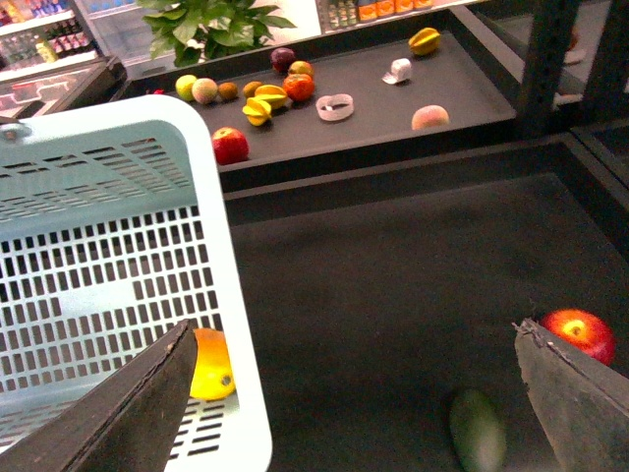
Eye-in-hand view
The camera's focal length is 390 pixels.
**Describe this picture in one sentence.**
A gripper's two jaws reach over a dark display shelf with a pale plastic basket on the left, a few pieces of fruit or vegetables nearby, and more fruit on a higher shelf behind.

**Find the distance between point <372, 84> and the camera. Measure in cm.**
114.6 cm

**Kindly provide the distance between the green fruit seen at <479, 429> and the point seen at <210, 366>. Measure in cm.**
29.9 cm

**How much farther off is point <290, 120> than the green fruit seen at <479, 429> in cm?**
66.5 cm

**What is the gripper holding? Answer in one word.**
Nothing

